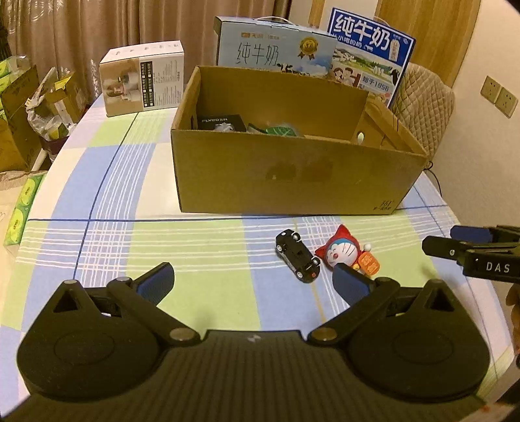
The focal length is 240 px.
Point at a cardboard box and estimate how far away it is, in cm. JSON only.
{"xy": [322, 172], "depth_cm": 27.3}
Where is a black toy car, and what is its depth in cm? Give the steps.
Location: (291, 248)
Opposite edges: (279, 233), (316, 277)
Size in pixels = sqrt((316 - 279)^2 + (277 - 233)^2) = 57 px
Physical size: about 6.8 cm
Depth = focal length * physical size / size in pixels = 240 * 6.8 / 57 = 28.6 cm
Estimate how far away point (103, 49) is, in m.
0.99
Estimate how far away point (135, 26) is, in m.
0.92
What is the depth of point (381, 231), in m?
0.34
